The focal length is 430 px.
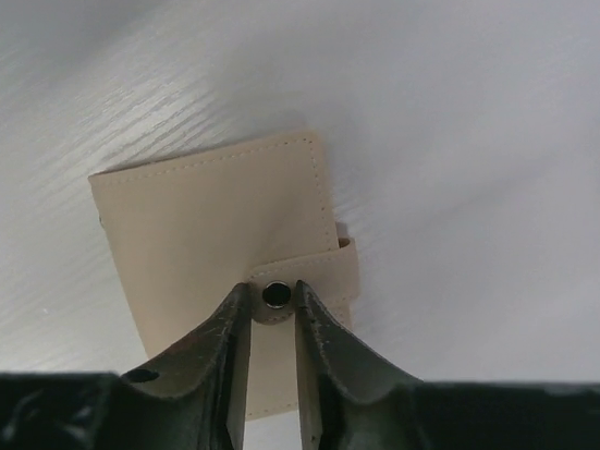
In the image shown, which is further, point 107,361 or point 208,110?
point 107,361

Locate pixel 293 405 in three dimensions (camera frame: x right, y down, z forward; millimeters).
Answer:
(-3, 72, 169)

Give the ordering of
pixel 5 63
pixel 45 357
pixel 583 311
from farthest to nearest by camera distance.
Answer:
pixel 583 311
pixel 45 357
pixel 5 63

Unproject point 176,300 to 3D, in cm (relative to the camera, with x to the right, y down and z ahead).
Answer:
(-4.4, 2.7, 15.2)

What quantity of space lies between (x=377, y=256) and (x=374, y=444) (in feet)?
0.430

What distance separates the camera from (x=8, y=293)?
0.155 metres

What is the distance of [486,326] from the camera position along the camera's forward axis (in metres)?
0.185

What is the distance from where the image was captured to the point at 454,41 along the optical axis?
5.91 inches

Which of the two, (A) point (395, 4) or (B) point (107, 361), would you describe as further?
(B) point (107, 361)

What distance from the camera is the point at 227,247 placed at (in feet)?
0.485

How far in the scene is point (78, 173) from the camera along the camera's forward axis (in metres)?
0.146

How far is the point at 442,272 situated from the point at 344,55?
0.093m

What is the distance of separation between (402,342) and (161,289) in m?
0.102

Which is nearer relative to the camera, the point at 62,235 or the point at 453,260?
the point at 62,235

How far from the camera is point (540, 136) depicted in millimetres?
164

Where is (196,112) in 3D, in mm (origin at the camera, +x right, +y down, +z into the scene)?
(-36, -38, 146)

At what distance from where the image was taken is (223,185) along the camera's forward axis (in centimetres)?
14.2

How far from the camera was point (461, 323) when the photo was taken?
18.3 centimetres

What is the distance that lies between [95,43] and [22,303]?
0.327 ft

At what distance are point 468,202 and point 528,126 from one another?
0.114ft

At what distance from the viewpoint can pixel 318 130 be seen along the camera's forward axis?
6.00 inches

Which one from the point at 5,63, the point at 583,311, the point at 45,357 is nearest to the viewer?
the point at 5,63

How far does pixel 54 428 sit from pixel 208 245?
118 millimetres
